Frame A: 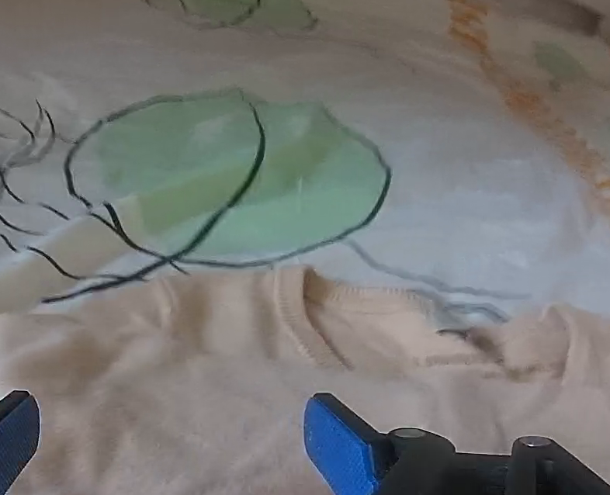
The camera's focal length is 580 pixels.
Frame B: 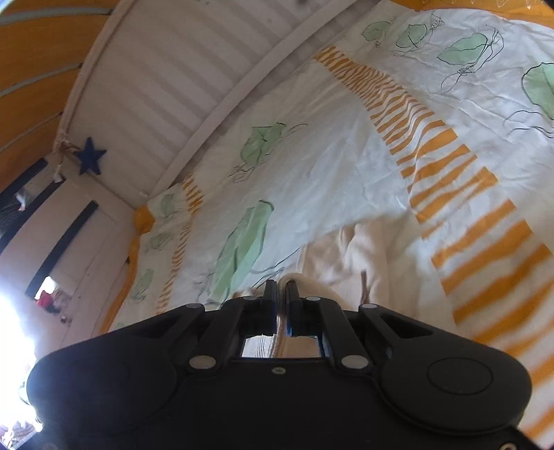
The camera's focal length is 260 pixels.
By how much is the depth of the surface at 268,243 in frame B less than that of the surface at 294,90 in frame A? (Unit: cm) 8.4 cm.
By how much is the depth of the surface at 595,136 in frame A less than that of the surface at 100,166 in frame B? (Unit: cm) 47.2 cm.
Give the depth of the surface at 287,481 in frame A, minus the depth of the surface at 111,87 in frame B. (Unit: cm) -76.3 cm.
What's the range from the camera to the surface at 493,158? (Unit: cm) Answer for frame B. 18.5 cm.
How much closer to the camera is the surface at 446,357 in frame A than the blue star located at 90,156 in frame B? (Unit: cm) 87.6 cm.
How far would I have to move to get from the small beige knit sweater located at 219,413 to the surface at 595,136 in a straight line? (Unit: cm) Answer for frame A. 74.9 cm.
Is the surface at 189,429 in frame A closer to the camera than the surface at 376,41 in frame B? Yes.
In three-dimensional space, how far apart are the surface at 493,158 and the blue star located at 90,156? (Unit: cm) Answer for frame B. 165.1 cm.
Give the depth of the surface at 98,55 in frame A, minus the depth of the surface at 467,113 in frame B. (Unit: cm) 27.3 cm.
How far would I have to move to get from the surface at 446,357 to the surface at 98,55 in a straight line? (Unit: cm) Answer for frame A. 43.0 cm.
